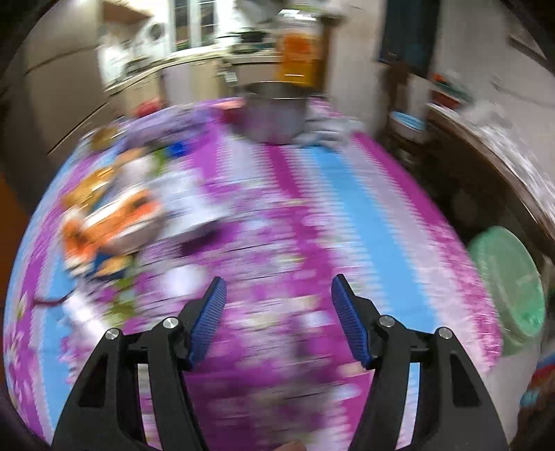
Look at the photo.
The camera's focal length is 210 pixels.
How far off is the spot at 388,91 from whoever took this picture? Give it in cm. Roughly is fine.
Around 116 centimetres

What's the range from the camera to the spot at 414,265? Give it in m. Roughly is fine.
Around 0.20 metres

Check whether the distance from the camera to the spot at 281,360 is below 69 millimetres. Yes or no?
No

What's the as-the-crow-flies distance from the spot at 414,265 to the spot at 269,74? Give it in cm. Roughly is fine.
Around 153 centimetres

